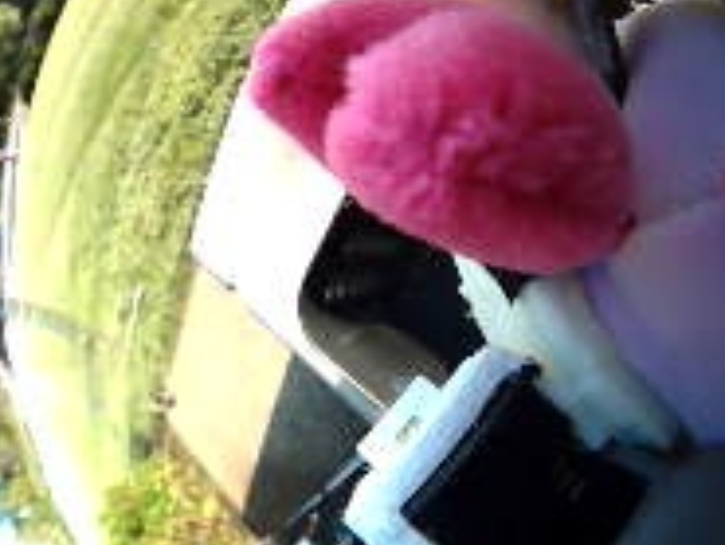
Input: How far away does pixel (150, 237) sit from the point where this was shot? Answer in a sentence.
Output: From the lens, pixel (150, 237) is about 56.6 in away.
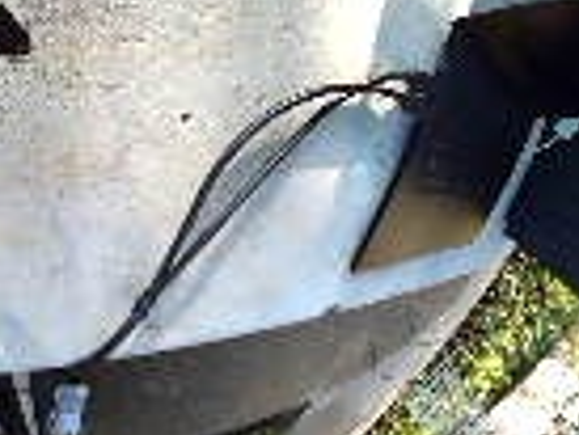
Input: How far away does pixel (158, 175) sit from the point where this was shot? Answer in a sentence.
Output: From the lens, pixel (158, 175) is about 6.2 in away.
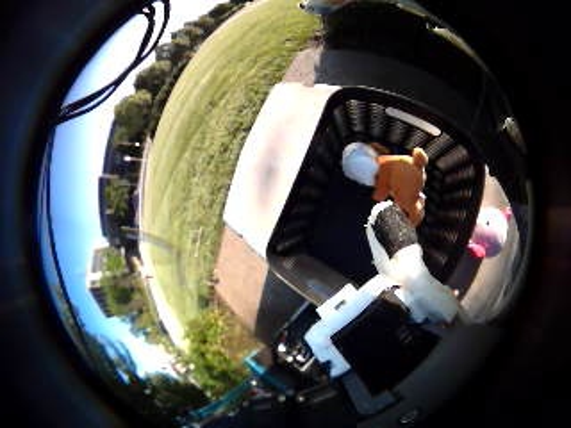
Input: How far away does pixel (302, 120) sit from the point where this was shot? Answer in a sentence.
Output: From the lens, pixel (302, 120) is about 13.5 in away.
